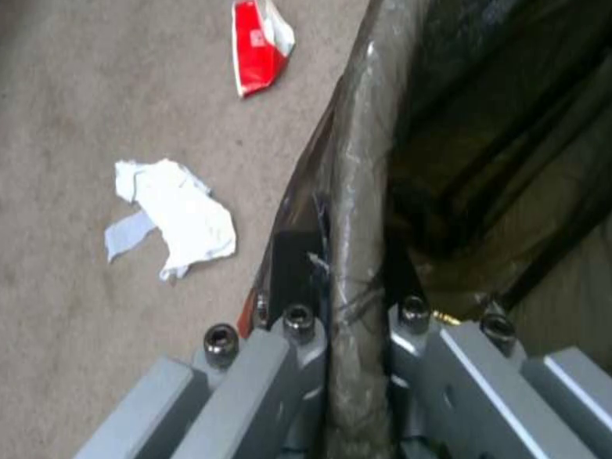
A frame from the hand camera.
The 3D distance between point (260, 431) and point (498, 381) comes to 5.0 cm.
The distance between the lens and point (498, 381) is 8.2 cm.
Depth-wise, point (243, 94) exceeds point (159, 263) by 8.5 cm.
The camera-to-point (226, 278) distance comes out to 51.3 cm.
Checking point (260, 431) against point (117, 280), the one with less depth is point (260, 431).
